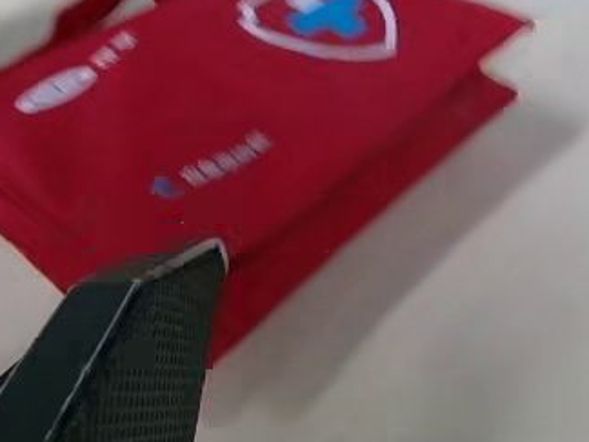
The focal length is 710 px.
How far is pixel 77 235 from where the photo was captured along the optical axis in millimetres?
210

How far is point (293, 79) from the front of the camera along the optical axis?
0.25m

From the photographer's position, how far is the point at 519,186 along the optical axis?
0.26 meters

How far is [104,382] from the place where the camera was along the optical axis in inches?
2.64

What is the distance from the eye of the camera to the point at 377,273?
0.23 metres

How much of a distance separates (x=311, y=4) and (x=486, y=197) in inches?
3.96

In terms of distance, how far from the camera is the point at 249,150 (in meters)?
0.23

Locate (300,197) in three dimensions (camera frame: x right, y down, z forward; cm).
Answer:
(0.2, -0.7, 20.8)

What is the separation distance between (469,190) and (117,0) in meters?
0.17

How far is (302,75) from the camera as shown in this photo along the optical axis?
0.25 meters

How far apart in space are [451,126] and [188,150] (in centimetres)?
10.2

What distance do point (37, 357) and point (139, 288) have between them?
1.2 centimetres

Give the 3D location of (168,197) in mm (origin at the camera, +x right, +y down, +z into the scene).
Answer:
(-36, -7, 212)

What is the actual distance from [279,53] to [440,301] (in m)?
0.11

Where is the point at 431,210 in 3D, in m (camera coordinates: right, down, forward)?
(0.050, -0.004, 0.256)

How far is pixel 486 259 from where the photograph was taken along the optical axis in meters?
0.23

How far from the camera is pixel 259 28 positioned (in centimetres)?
27.3

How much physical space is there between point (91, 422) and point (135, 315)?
12mm
